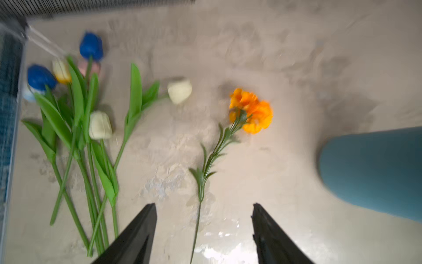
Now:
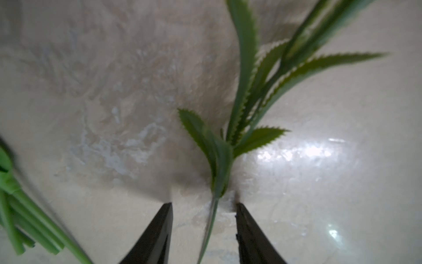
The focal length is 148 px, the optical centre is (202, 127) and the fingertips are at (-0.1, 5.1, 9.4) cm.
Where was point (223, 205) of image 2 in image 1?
[203, 211]
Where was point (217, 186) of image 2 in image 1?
[200, 196]
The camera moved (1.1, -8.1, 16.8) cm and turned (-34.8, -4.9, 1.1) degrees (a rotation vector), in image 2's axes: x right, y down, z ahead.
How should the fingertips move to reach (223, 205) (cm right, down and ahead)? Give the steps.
Match in image 1: (203, 211)
Lens distortion: small
Without the rotation = (203, 211) rotated by (34.8, 4.9, -1.1) degrees = (216, 113)
Disparity in y = 113 − 205 = -92 px
Pixels from centre = 113 − 127 = -14 px
Depth = (focal length × move down − pixels from centre × move ahead) / disparity = (148 × (-8.1) − (-14) × 16.8) / (-92) = (-1198.8 − (-235.2)) / (-92) = -963.6 / (-92) = 10.5 cm
Right of the camera ≈ 1.5 cm
Down from the camera ≈ 5.2 cm
From the fingertips = (right, down, depth) − fingertips = (1.5, 5.2, 10.5) − (-0.1, 5.1, 9.4) = (1.6, 0.1, 1.1) cm
Would closing now pinch that exact spot? maybe
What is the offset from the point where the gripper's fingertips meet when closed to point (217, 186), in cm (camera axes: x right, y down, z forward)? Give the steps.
Match in image 1: (200, 196)
Lens distortion: small
Without the rotation = (200, 196) rotated by (34.8, 4.9, -1.1) degrees = (213, 101)
Disparity in y = 101 − 186 = -85 px
Pixels from centre = 101 − 127 = -26 px
Depth = (focal length × move down − pixels from centre × move ahead) / disparity = (148 × (-8.1) − (-26) × 16.8) / (-85) = (-1198.8 − (-436.8)) / (-85) = -762 / (-85) = 9.0 cm
Right of the camera ≈ 0.9 cm
Down from the camera ≈ 3.3 cm
From the fingertips = (right, down, depth) − fingertips = (0.9, 3.3, 9.0) − (-0.1, 5.1, 9.4) = (1.0, -1.8, -0.4) cm
Would closing now pinch that exact spot? maybe
